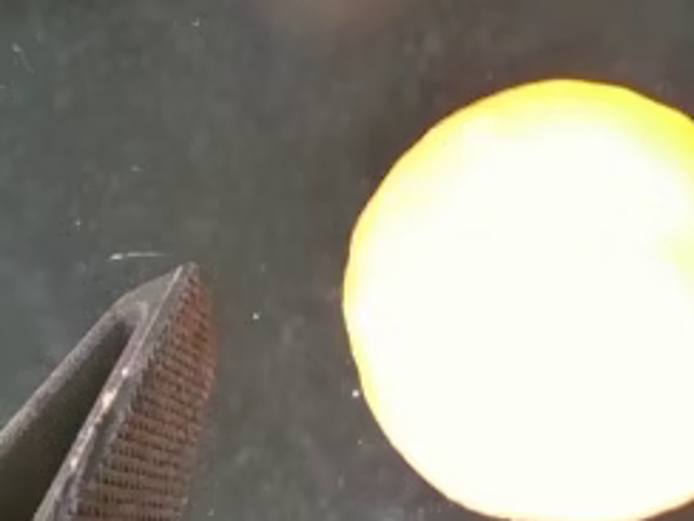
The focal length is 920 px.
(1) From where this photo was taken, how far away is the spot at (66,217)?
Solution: 18.6 cm.
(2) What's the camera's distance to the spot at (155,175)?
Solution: 18.1 cm.
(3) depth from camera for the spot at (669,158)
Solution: 12.8 cm.
